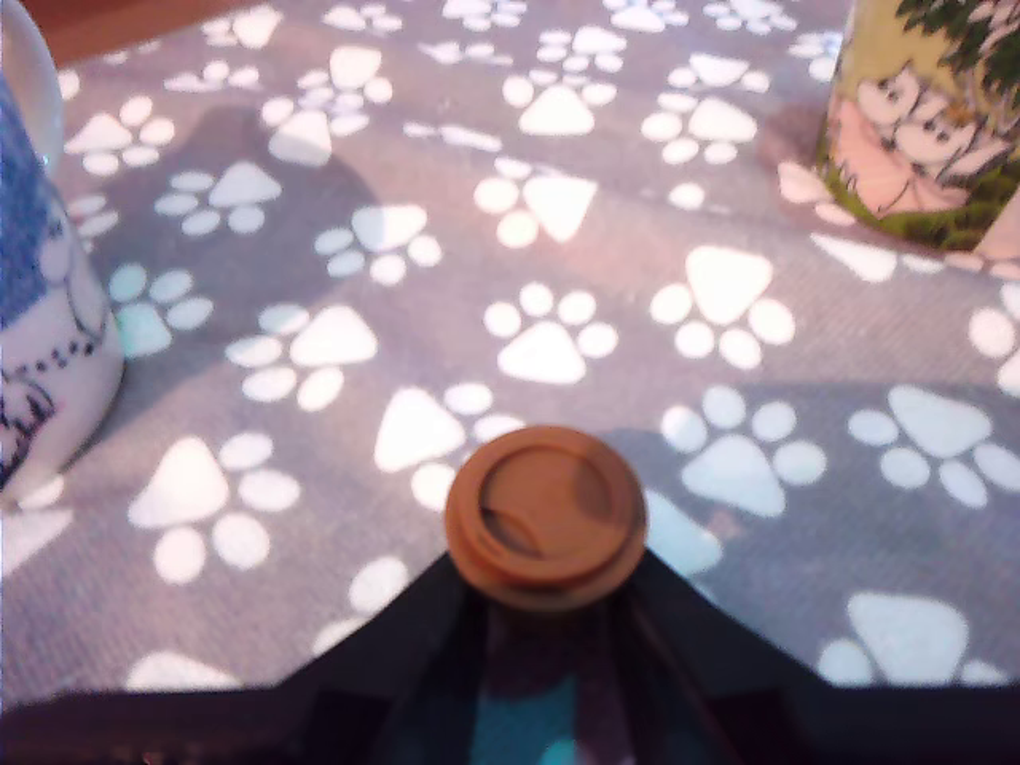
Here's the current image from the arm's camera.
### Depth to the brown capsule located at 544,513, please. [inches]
It's 4.1 inches away.

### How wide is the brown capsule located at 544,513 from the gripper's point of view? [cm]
Approximately 2.9 centimetres.

